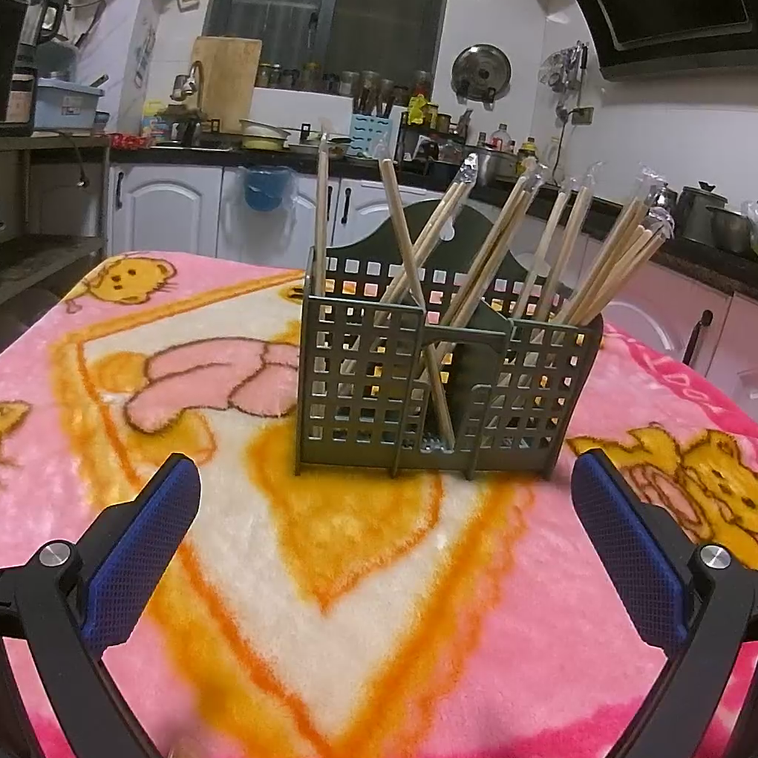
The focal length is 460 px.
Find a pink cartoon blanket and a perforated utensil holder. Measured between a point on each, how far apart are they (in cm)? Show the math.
Pink cartoon blanket: at (348, 636), depth ~ 16.2 cm
Perforated utensil holder: at (513, 378), depth ~ 26.0 cm
Difference in the image plane ~ 13.7 cm
Depth difference = 26.0 - 16.2 = 9.8 cm
Total distance = sqrt(difference in the image plane**2 + depth difference**2) = sqrt(13.7**2 + 9.8**2) = 16.8 cm
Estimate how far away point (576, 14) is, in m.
1.638
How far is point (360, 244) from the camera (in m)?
0.295
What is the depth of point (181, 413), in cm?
29.4
